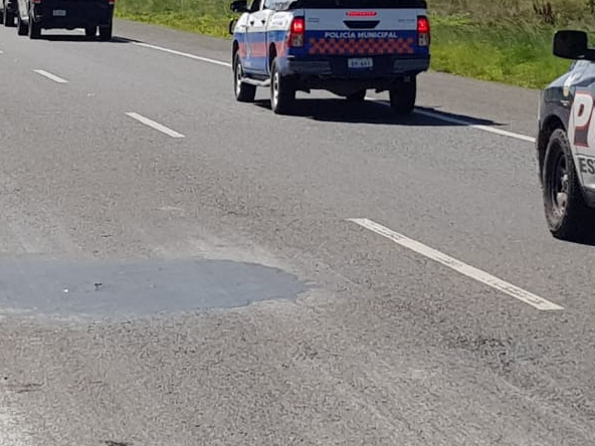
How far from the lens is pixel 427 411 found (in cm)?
714

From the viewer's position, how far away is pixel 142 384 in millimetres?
7665

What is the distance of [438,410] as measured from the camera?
7155 mm

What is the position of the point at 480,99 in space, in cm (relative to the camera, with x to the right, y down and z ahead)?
(227, -152, 2229)

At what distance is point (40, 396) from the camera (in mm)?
7426

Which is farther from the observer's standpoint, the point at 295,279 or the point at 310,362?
the point at 295,279

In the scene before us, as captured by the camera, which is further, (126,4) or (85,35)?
(126,4)

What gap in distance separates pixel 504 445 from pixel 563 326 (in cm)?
217

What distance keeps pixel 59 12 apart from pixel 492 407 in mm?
31219

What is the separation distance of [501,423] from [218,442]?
1091mm

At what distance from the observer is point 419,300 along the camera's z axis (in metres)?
9.41

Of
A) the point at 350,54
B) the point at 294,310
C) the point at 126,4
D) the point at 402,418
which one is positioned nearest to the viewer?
the point at 402,418

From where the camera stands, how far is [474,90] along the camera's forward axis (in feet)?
78.1

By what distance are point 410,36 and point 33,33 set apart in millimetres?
19246

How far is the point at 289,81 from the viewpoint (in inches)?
794

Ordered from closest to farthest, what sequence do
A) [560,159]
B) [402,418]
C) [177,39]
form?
[402,418], [560,159], [177,39]

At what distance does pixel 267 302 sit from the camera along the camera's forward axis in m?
9.42

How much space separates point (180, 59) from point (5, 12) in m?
15.0

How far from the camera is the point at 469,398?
734 centimetres

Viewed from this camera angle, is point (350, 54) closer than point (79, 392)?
No

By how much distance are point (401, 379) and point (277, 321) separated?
1.36m

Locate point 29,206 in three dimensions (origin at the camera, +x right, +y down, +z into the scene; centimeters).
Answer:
(-191, -12, 1294)

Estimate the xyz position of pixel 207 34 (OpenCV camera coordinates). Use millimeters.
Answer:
(-2017, -4222, 40416)
